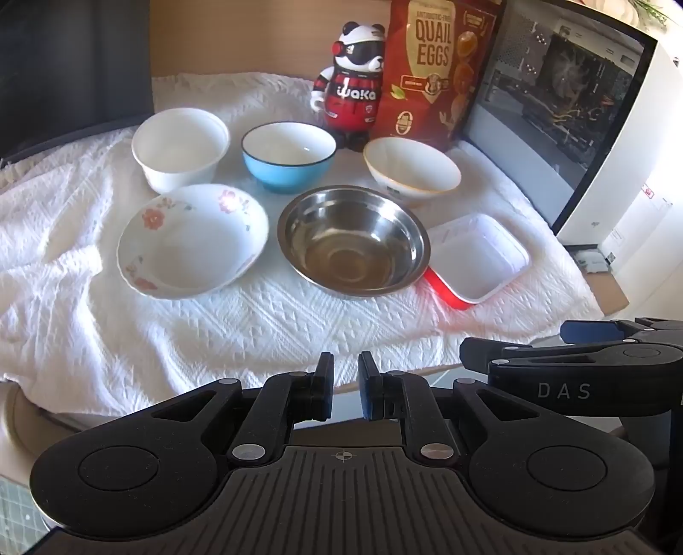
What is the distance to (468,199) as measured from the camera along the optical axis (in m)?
0.522

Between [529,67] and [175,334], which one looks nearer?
[175,334]

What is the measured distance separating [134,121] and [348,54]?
368 mm

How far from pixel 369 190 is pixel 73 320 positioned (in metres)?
0.403

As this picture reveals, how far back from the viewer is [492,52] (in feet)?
1.601

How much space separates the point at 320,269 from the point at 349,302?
2.16 inches

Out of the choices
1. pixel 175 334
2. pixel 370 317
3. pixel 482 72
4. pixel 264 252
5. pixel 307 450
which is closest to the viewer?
pixel 307 450

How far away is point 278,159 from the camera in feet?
1.578

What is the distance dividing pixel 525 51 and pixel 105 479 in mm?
716

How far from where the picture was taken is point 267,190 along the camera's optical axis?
453 mm

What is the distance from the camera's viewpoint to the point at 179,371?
0.866ft

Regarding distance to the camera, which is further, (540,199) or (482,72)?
(482,72)

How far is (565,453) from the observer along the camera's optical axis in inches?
1.98

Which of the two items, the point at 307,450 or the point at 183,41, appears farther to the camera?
the point at 183,41

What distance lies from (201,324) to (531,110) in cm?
62.1

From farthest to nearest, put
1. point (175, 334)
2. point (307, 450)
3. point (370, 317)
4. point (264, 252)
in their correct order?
point (264, 252)
point (370, 317)
point (175, 334)
point (307, 450)

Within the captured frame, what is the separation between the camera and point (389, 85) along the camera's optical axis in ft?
1.537

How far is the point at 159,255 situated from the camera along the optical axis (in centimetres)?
34.9

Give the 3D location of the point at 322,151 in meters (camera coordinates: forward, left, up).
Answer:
(0.461, 0.033, 0.197)

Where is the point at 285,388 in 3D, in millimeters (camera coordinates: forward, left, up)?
(91, 17, -32)

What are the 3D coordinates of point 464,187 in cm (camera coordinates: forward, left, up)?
(54.2, -22.1, 17.1)

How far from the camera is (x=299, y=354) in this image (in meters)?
0.311

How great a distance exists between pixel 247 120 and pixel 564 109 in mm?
552
